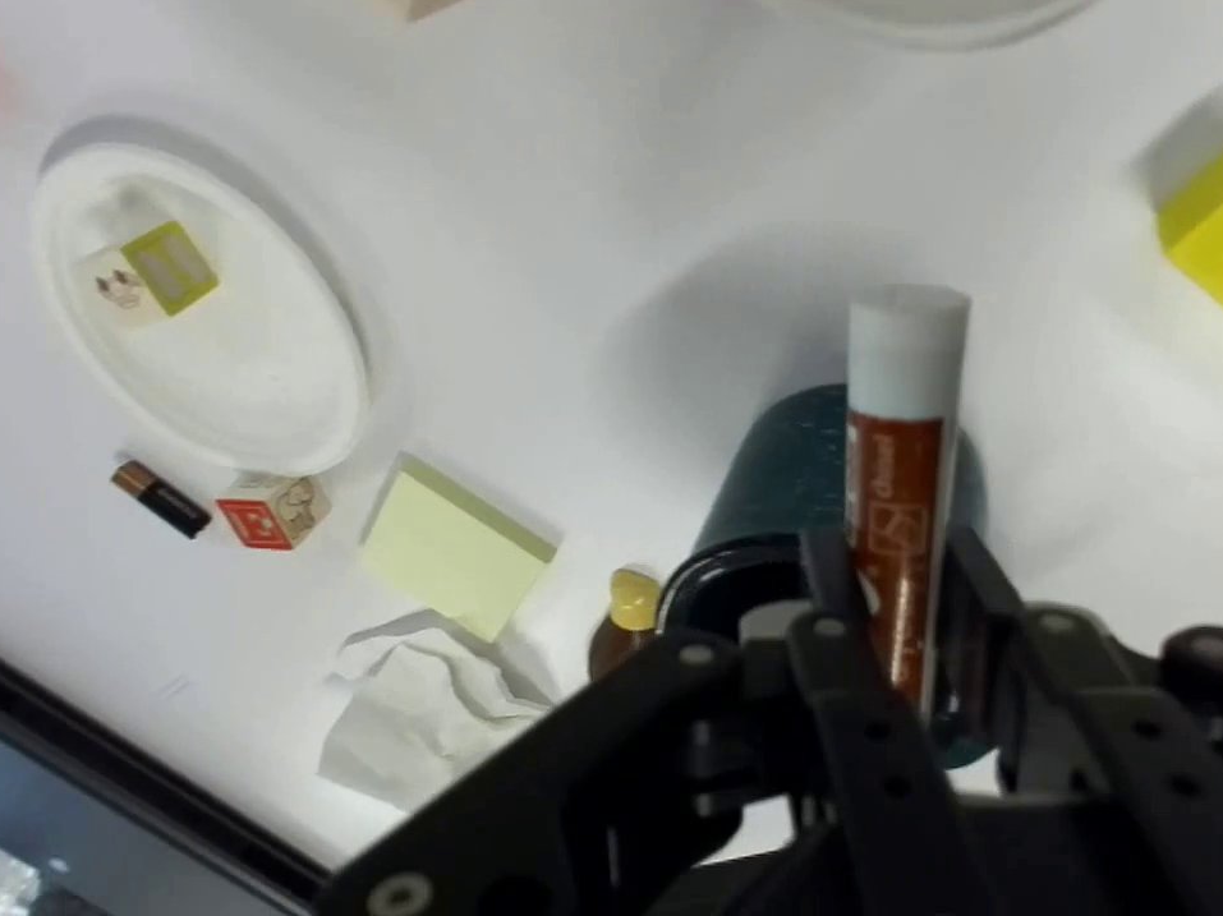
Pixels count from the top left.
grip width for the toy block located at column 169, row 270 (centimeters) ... 4.3
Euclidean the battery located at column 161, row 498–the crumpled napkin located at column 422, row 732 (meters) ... 0.183
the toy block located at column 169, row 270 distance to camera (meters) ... 0.365
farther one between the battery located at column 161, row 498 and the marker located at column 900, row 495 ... battery
